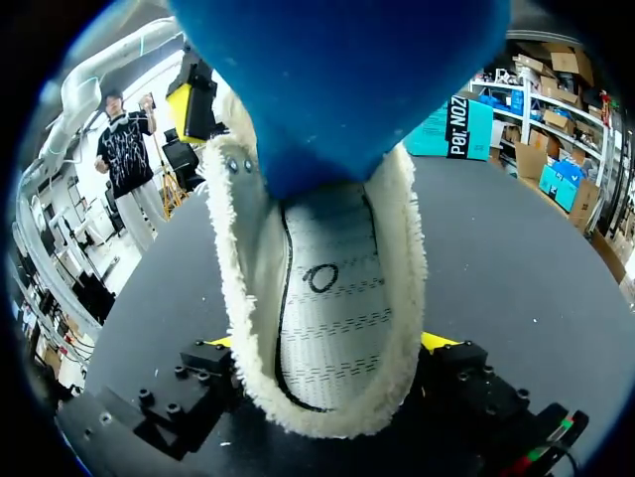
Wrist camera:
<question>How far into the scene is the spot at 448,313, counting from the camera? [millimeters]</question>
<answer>112 millimetres, roughly.</answer>
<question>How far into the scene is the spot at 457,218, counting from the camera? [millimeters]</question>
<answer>190 millimetres, roughly.</answer>
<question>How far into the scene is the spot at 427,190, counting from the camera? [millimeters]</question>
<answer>245 millimetres, roughly.</answer>
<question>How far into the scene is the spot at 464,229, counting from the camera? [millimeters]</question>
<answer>176 millimetres, roughly.</answer>
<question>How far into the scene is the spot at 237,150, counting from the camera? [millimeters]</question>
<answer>98 millimetres, roughly.</answer>
